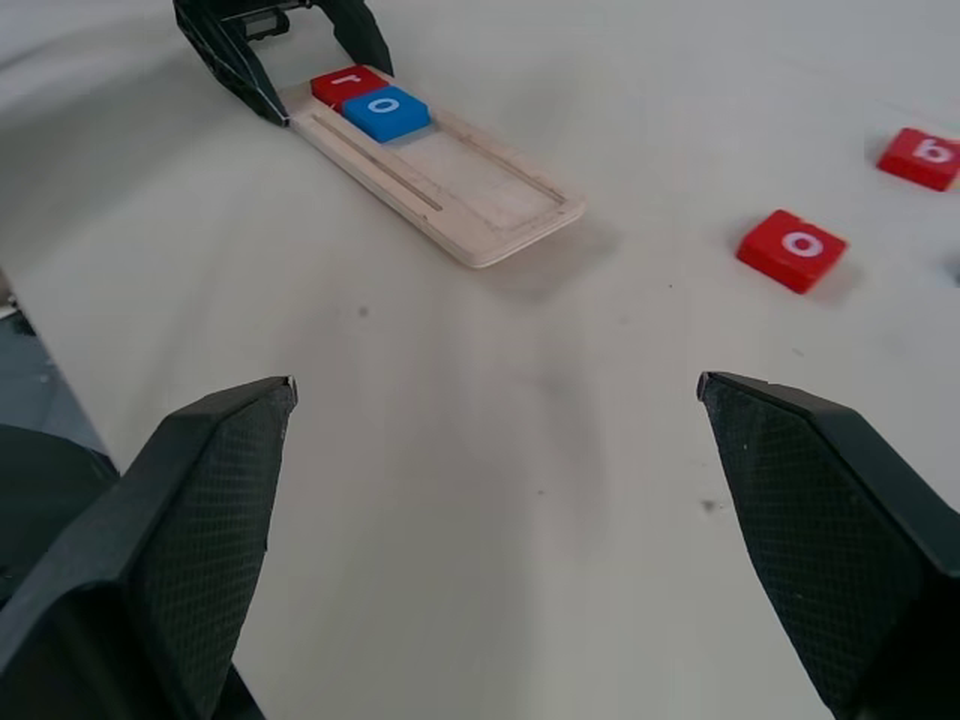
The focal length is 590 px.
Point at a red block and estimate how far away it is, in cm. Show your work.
Position in the image: (788, 248)
Edges: (755, 229), (827, 270)
Apparent size = sqrt((827 - 755)^2 + (270 - 229)^2) = 83 px
Actual size ≈ 3.1 cm
Distance from the camera = focal length * actual size / apparent size = 590 * 3.1 / 83 = 22.0 cm
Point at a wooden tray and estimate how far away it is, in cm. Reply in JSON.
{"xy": [474, 195], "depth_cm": 25.9}
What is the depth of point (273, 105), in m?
0.294
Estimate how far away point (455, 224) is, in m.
0.245
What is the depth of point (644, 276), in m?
0.233
